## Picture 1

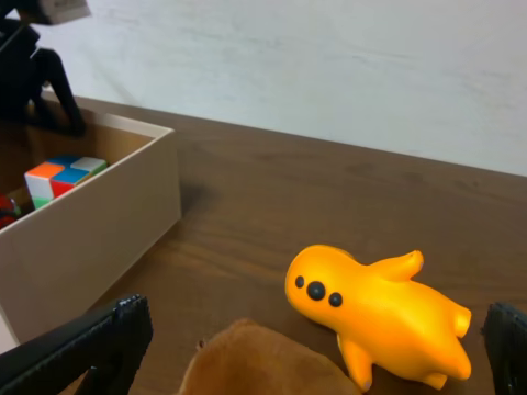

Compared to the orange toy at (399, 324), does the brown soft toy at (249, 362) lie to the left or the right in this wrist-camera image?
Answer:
Left
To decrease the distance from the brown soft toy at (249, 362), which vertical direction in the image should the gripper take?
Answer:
Down
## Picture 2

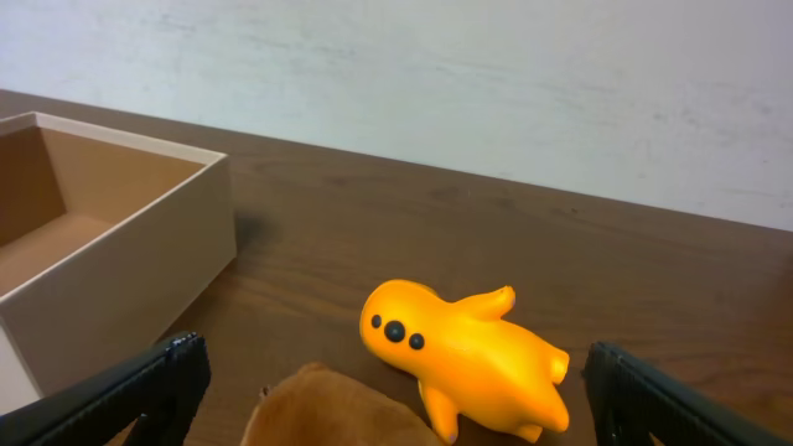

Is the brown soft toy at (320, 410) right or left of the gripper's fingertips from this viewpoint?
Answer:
Left
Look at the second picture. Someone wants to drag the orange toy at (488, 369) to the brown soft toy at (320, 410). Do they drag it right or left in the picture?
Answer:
Left
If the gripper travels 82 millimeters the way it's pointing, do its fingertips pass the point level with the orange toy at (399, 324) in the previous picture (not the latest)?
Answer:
No
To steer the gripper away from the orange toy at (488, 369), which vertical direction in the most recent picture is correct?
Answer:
Up
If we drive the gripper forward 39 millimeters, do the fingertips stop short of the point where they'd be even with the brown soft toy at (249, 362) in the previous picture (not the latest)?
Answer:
Yes
